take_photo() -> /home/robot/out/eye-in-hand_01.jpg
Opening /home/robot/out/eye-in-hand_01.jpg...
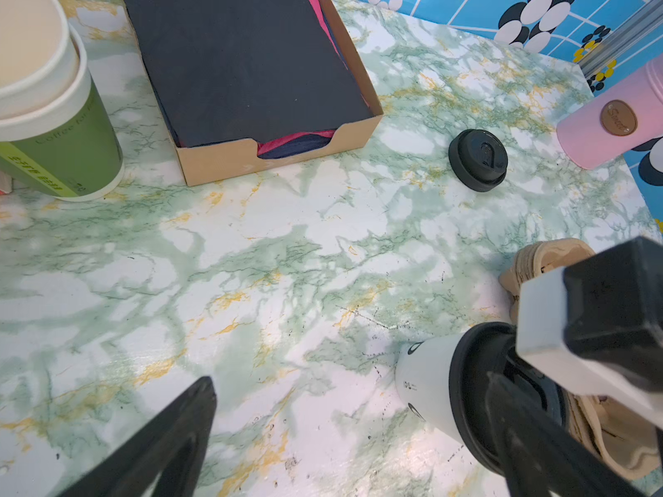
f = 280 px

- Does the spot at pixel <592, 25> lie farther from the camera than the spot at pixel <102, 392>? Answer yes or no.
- yes
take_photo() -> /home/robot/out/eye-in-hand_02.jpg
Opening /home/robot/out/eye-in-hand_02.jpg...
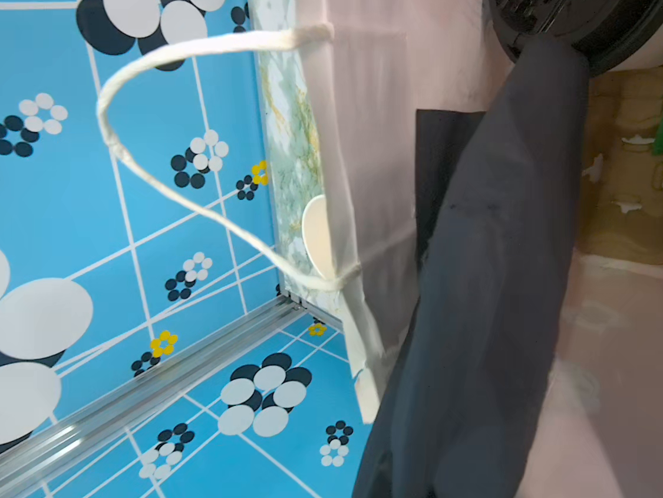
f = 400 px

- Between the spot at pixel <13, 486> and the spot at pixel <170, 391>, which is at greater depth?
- the spot at pixel <170, 391>
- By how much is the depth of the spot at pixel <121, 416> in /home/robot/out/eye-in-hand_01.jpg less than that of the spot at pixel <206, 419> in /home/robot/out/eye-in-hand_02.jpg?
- 33.7 centimetres
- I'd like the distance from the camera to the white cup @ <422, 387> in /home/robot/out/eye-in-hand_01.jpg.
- 23.2 centimetres
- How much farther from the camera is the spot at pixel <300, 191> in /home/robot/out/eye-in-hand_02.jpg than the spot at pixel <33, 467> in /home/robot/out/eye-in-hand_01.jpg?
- 37.3 centimetres
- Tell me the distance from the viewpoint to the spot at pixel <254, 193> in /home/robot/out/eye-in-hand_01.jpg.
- 29.0 centimetres
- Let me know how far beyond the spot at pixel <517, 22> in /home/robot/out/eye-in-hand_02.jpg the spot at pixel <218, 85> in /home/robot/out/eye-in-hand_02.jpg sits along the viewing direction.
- 39.6 centimetres
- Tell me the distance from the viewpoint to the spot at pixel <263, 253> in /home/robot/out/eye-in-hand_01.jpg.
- 27.7 centimetres
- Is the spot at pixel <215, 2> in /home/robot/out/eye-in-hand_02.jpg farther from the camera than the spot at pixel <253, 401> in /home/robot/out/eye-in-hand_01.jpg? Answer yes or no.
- yes
